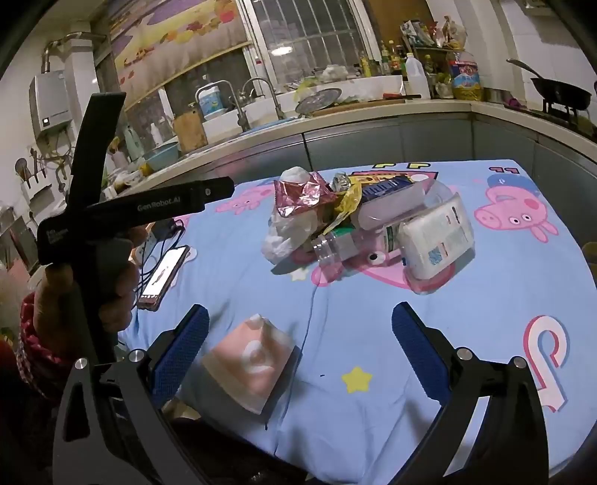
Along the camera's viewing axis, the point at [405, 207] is 31.7 cm out.
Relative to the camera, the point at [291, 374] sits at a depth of 20.3 cm.
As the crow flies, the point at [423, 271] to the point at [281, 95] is 129.2 cm.
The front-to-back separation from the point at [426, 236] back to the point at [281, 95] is 91.1 cm.
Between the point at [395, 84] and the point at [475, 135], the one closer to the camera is the point at [475, 135].
